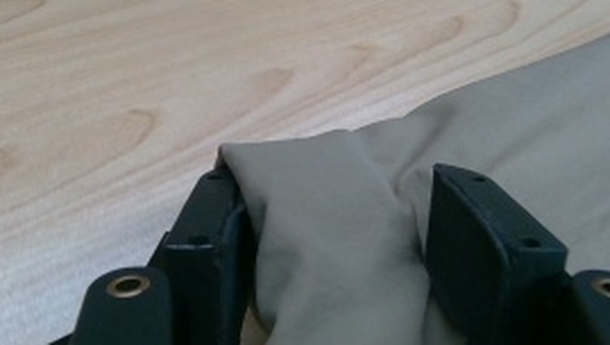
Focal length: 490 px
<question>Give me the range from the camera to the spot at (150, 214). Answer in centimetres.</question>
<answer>13.9 cm</answer>
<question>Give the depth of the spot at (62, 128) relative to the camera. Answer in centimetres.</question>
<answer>14.9 cm</answer>
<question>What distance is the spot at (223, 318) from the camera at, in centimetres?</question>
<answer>7.7 cm</answer>
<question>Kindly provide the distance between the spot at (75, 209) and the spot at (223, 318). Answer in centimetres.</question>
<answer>7.9 cm</answer>
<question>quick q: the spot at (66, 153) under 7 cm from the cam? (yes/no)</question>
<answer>No</answer>
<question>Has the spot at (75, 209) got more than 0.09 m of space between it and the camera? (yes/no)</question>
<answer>Yes</answer>
